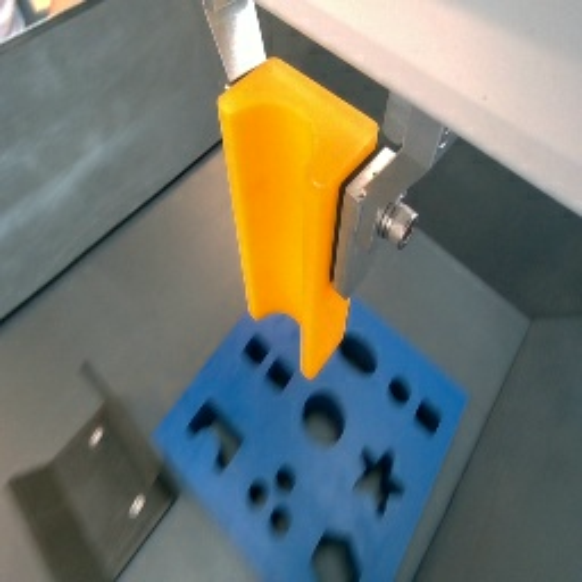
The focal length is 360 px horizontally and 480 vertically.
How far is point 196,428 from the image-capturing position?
1.182ft

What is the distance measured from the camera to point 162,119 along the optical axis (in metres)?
0.54

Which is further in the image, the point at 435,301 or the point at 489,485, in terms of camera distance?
the point at 435,301

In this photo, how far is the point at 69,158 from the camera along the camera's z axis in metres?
0.47

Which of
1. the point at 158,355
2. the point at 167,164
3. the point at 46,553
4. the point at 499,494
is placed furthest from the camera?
the point at 167,164

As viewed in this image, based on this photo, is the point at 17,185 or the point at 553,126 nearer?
the point at 553,126

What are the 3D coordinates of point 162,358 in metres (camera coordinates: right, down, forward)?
(-0.148, 0.061, 0.429)

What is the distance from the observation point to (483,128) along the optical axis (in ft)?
0.23

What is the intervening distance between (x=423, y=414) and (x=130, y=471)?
12.21 inches

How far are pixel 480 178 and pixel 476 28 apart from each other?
406 mm

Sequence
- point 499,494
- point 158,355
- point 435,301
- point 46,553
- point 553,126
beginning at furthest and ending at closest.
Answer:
point 435,301
point 158,355
point 499,494
point 46,553
point 553,126

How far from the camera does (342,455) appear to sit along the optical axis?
1.102 feet

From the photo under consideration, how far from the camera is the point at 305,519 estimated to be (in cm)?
31.3

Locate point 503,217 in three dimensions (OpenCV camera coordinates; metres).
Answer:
(0.260, -0.066, 0.416)

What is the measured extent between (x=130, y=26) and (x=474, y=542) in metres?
0.64

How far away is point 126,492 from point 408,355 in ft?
1.03

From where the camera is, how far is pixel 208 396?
0.36 m

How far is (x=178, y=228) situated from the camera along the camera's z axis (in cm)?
51.4

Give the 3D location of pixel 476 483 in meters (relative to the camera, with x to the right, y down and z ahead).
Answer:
(0.194, 0.146, 0.356)

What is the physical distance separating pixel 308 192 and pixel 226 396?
0.28m

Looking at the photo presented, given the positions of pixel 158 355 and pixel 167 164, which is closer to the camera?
pixel 158 355

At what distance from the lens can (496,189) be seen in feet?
1.34

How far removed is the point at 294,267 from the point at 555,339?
397 mm
